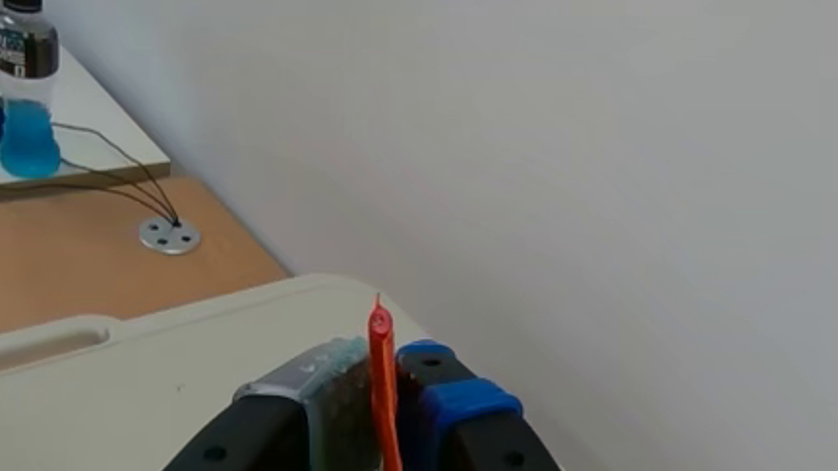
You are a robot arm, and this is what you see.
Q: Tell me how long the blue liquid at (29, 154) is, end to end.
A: 9.0 centimetres.
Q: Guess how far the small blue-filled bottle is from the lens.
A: 83.3 centimetres.
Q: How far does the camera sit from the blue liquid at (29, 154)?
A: 92.4 centimetres.
